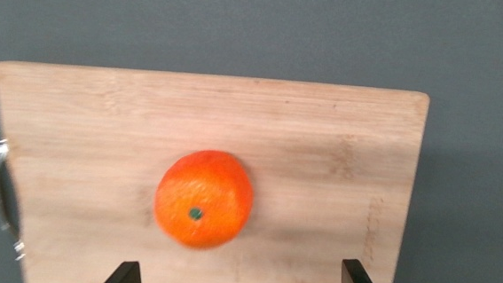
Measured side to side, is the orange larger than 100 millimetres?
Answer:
nope
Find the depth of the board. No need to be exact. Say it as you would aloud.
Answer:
two hundred sixty-eight millimetres
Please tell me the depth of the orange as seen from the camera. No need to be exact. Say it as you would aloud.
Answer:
two hundred twenty-two millimetres
